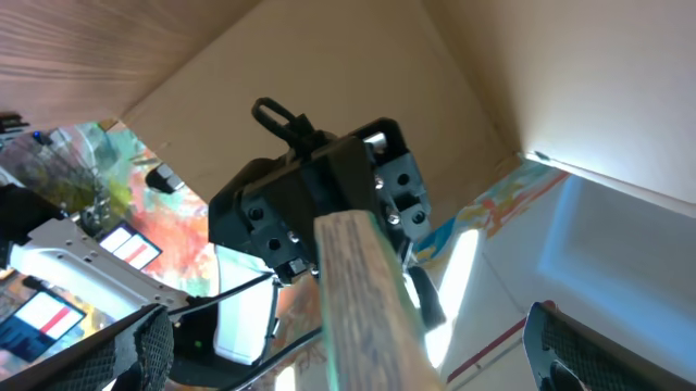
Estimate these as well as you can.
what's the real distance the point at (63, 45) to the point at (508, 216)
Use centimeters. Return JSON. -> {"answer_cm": 267.9}
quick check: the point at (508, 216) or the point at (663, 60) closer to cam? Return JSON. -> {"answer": "point at (663, 60)"}
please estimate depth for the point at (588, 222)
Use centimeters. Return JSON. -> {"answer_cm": 258.6}
